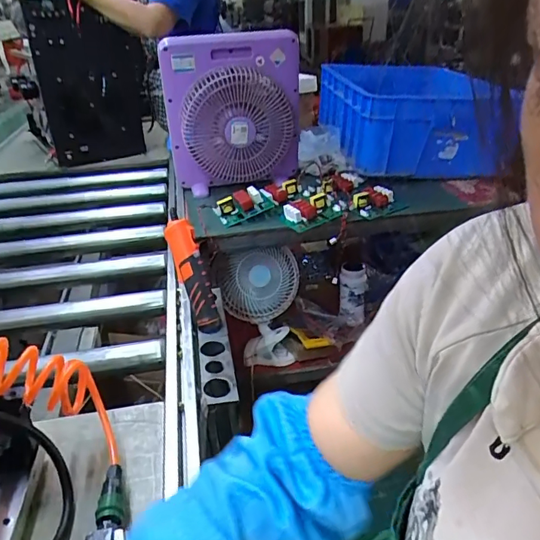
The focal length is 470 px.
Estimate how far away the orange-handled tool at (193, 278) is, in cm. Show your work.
Opposite edges: (170, 209), (211, 333)
Real size parallel to the image plane ≈ 21.6 cm
Size in pixels = sqrt((211 - 170)^2 + (333 - 209)^2) = 131 px
Distance = focal length * real size / size in pixels = 470 * 21.6 / 131 = 77.5 cm
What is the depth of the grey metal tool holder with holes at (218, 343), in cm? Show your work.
Opposite edges: (212, 288), (228, 403)
Real size parallel to the image plane ≈ 18.9 cm
Size in pixels = sqrt((228 - 212)^2 + (403 - 288)^2) = 116 px
Distance = focal length * real size / size in pixels = 470 * 18.9 / 116 = 76.6 cm
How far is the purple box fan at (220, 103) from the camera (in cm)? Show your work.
Opposite edges: (206, 34), (206, 195)
Real size parallel to the image plane ≈ 39.1 cm
Size in pixels = 195 - 34 = 161 px
Distance = focal length * real size / size in pixels = 470 * 39.1 / 161 = 114.1 cm
